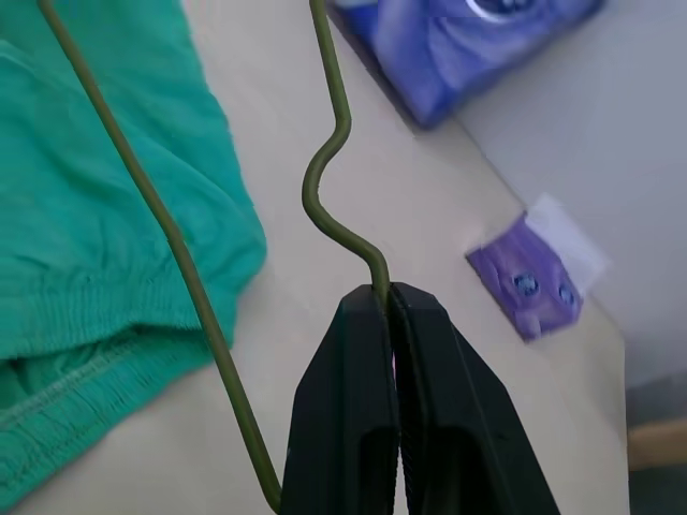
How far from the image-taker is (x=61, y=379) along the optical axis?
0.538 feet

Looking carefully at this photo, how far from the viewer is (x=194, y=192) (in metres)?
0.225

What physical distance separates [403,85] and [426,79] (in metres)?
0.028

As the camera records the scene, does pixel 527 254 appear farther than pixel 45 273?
Yes

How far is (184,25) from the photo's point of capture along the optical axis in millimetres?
297

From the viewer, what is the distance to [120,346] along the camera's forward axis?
185 millimetres

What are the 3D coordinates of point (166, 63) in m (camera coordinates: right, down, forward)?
(-0.113, -0.129, 0.276)

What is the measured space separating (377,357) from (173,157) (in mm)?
200

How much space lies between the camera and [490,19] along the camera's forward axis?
479 millimetres

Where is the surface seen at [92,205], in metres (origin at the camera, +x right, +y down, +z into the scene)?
(-0.119, -0.026, 0.202)

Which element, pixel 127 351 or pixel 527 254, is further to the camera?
pixel 527 254

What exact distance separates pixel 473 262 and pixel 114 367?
0.372 meters

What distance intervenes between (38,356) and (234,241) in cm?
9.6

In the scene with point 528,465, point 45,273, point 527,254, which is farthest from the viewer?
point 527,254

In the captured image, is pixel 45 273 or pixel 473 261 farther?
pixel 473 261

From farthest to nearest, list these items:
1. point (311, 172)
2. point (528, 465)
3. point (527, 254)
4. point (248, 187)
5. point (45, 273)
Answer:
point (527, 254), point (248, 187), point (45, 273), point (311, 172), point (528, 465)

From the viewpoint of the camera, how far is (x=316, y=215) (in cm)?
10.5

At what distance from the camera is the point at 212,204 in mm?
225

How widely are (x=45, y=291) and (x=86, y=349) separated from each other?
0.029m

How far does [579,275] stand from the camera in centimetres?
45.9

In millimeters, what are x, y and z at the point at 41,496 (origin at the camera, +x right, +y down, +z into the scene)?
(-105, 83, 148)

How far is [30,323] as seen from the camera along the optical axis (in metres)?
0.158

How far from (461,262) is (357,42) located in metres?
0.303
